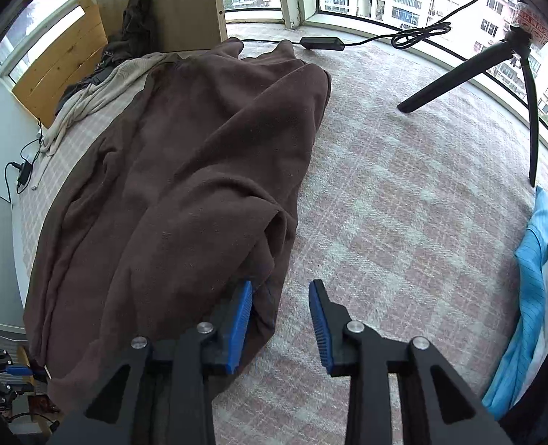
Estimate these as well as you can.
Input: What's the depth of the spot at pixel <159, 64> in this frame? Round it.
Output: roughly 26 centimeters
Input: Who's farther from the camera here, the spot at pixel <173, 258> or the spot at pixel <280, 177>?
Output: the spot at pixel <280, 177>
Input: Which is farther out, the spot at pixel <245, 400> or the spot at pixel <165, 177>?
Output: the spot at pixel <165, 177>
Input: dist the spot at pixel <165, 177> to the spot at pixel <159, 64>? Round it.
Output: roughly 24 centimeters
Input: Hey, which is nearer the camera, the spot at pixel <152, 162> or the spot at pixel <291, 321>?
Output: the spot at pixel <291, 321>
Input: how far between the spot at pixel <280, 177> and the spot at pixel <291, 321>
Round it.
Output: roughly 10 centimeters
